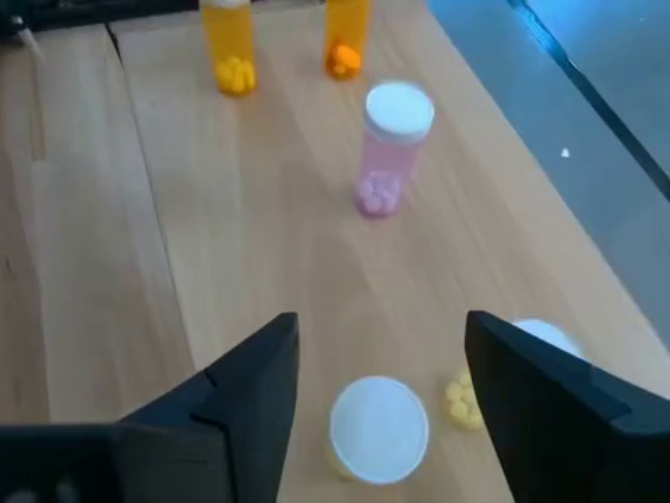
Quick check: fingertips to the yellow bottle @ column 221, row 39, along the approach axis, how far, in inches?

5.9 inches

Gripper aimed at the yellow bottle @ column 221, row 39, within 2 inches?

no

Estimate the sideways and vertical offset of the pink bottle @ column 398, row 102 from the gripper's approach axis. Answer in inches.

0.4 inches right; 1.9 inches up

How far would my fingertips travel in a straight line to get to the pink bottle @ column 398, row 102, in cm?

9.9 centimetres

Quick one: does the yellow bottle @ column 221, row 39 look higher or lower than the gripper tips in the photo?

higher

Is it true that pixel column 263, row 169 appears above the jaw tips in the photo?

yes

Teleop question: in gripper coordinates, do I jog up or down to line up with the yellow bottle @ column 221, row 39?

up

